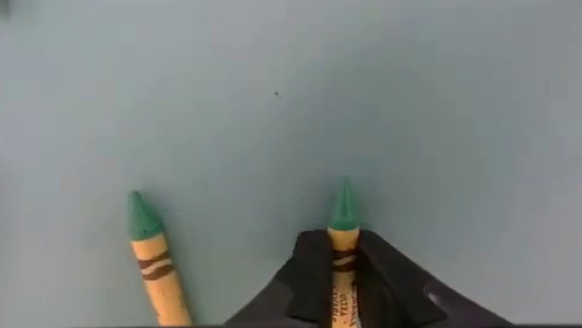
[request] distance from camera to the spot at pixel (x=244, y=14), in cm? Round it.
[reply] 9
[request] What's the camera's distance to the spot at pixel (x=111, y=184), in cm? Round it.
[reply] 10
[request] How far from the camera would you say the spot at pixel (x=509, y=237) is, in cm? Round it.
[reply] 10
